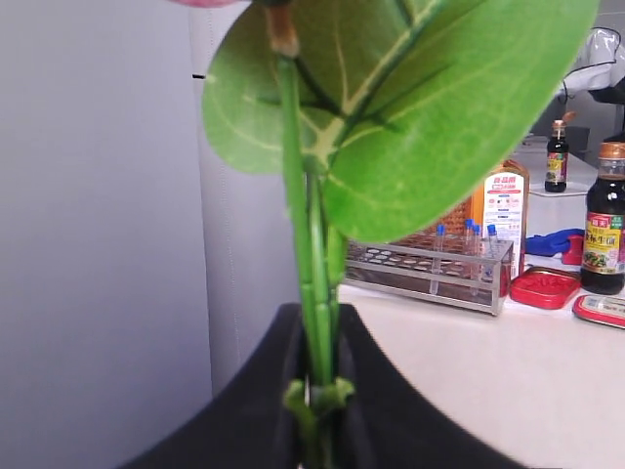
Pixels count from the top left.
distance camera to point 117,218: 793mm.
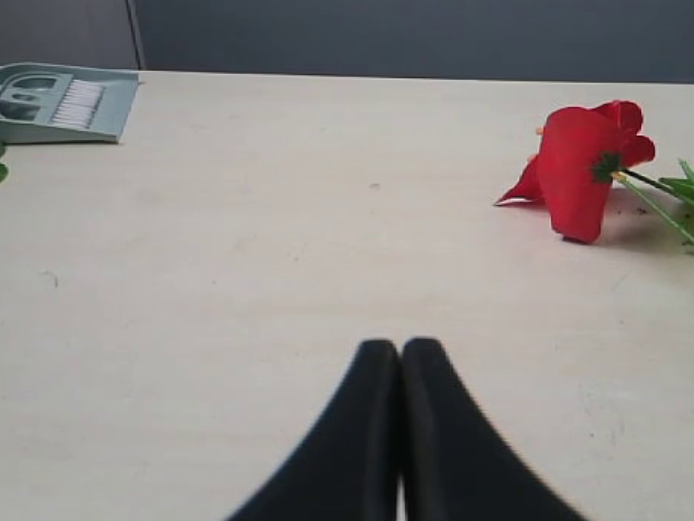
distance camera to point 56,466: 329mm.
